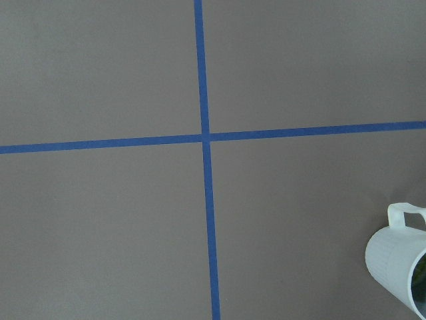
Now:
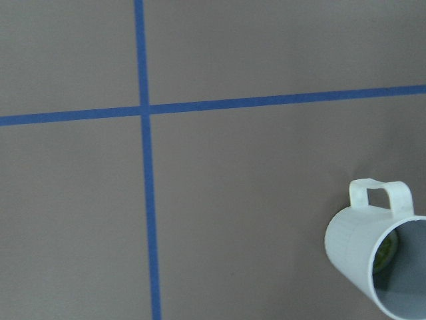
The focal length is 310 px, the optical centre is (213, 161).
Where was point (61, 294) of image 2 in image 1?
[173, 283]
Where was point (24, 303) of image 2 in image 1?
[143, 288]
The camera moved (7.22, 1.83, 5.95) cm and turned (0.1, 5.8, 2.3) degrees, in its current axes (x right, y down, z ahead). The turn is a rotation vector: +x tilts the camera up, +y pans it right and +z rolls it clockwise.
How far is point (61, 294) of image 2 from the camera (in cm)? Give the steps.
Match in image 1: (173, 283)
Lens distortion: small
Corrected for the turn = (173, 283) rotated by (-0.1, -5.8, -2.3) degrees = (146, 288)
Shift in x = 146 − 61 = 85 px
Pixels from centre = 146 − 213 = -67 px
Depth = (focal length × move right − pixels from centre × move ahead) ÷ shift = (310 × 7.22 − (-67) × 5.95) ÷ 85 = (2238.2 − (-398.65)) ÷ 85 = 2636.85 ÷ 85 = 31.0 cm
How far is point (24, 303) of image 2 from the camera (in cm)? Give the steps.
Match in image 1: (143, 288)
Lens distortion: small
Corrected for the turn = (143, 288) rotated by (-0.1, -5.8, -2.3) degrees = (114, 296)
Shift in x = 114 − 24 = 90 px
Pixels from centre = 114 − 213 = -99 px
Depth = (focal length × move right − pixels from centre × move ahead) ÷ shift = (310 × 7.22 − (-99) × 5.95) ÷ 90 = (2238.2 − (-589.05)) ÷ 90 = 2827.25 ÷ 90 = 31.4 cm
